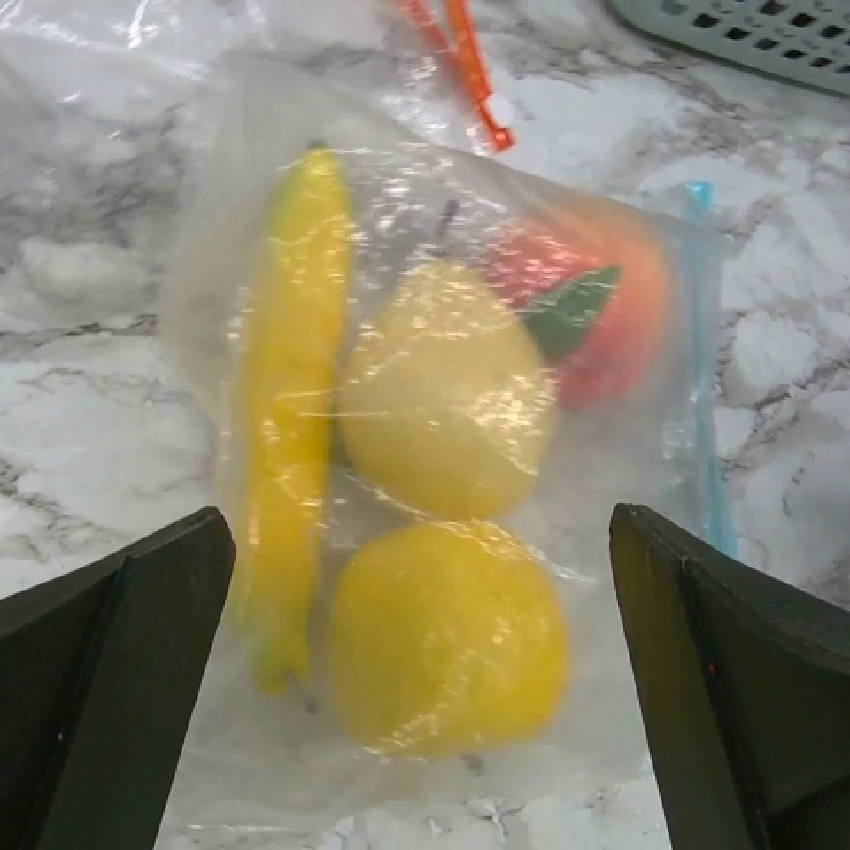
Tell me the distance from the viewpoint to the yellow banana at (294, 319). Give it in inches. Digits only. 8.1
Give me the width of the lemon at (448, 638), please. Give it in inches. Digits only. 2.8
